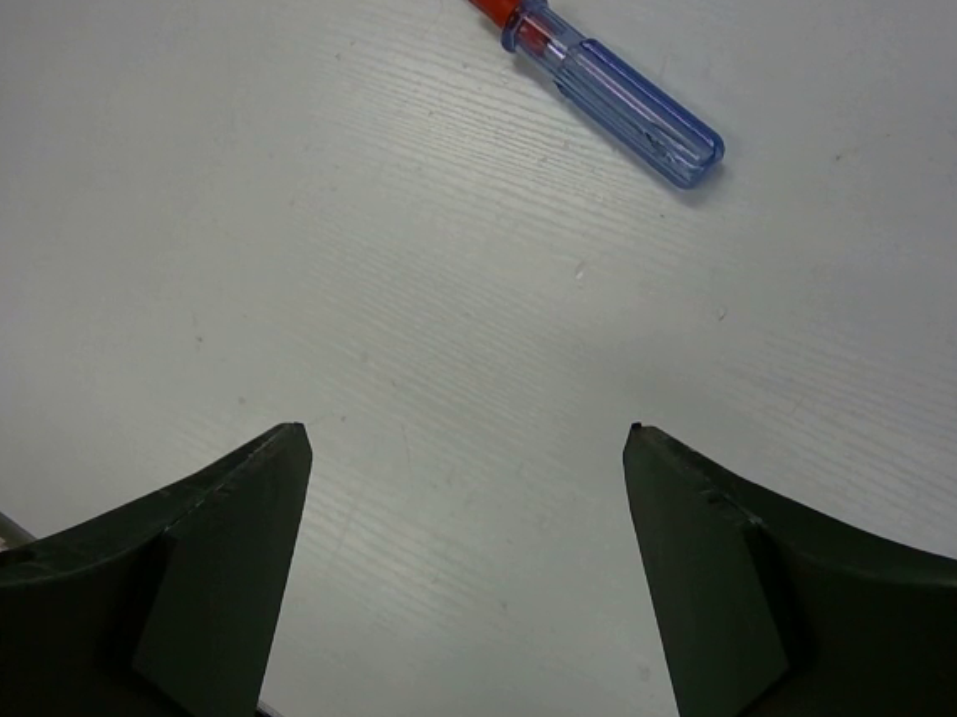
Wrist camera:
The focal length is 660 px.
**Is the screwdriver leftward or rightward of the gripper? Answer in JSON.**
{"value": "right"}

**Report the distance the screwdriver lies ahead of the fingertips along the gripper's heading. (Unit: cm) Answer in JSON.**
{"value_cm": 14.5}

